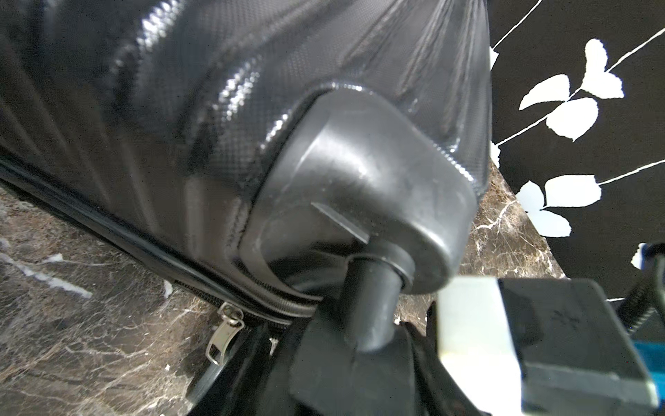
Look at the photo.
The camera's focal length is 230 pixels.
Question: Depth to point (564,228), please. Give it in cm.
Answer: Maybe 53.9 cm.

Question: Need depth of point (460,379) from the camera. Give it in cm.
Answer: Close to 7.6 cm.

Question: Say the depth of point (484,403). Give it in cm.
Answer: 7.8 cm.

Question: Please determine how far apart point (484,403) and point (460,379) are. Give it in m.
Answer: Approximately 0.013 m.

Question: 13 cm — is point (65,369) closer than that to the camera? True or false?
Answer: false

